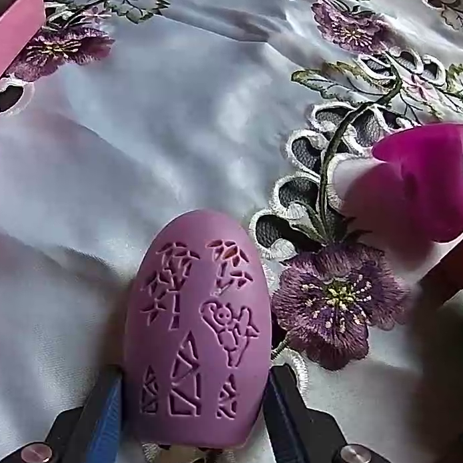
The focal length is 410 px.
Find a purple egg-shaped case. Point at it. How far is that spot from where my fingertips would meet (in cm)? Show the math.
Where the fingertips would meet: pixel (197, 380), depth ≈ 12.9 cm
Purple egg-shaped case: pixel (197, 320), depth ≈ 10.8 cm
Forward = object depth − fingertip depth = 10.8 − 12.9 = -2.1 cm
Right of the fingertips ≈ 0.0 cm
Down from the fingertips ≈ -2.2 cm
Distance = √(forward² + right² + down²) = √((-2.1)² + 0.0² + (-2.2)²) = 3.0 cm
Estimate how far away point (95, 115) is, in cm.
17.3
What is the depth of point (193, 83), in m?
0.190
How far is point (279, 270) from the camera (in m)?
0.148
